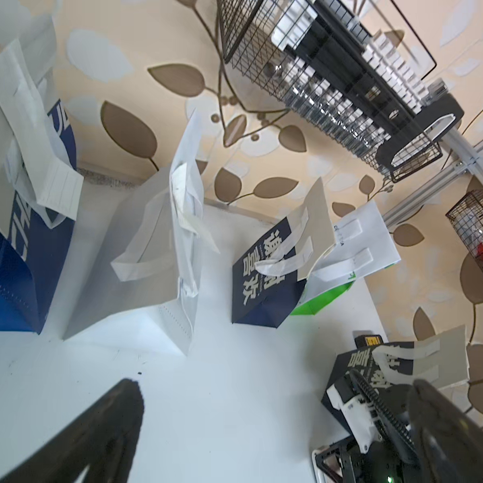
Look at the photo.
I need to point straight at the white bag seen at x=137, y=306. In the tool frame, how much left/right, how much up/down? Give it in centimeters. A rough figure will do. It's 14 cm to the left and 9 cm down.
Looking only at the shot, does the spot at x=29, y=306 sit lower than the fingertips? No.
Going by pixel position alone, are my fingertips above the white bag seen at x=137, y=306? No.
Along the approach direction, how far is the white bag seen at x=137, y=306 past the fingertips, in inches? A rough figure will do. Roughly 6 in.
